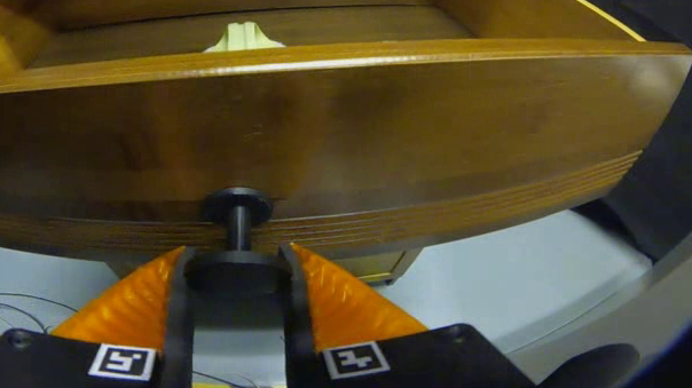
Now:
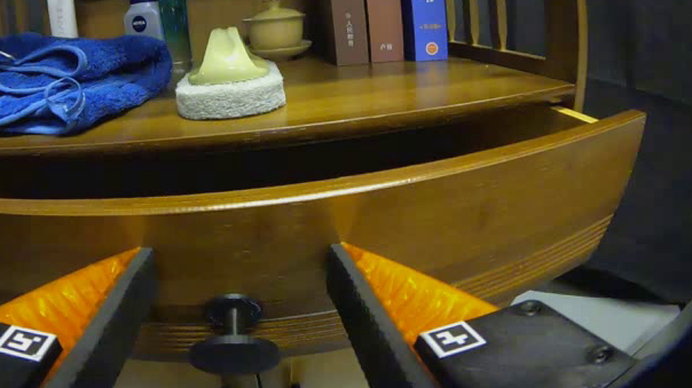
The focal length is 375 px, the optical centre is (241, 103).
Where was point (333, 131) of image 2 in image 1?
out of view
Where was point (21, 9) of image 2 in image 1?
out of view
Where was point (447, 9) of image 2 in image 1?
out of view
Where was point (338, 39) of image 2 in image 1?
out of view
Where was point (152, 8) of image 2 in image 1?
out of view
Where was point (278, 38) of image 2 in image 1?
out of view
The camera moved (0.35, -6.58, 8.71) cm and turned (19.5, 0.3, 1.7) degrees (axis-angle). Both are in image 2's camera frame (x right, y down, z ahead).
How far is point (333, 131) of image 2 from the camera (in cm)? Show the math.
Match in image 1: out of view, so can't triangulate
Depth ≈ 20.3 cm
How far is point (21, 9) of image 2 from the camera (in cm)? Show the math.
Match in image 1: out of view, so can't triangulate
Depth ≈ 42.4 cm
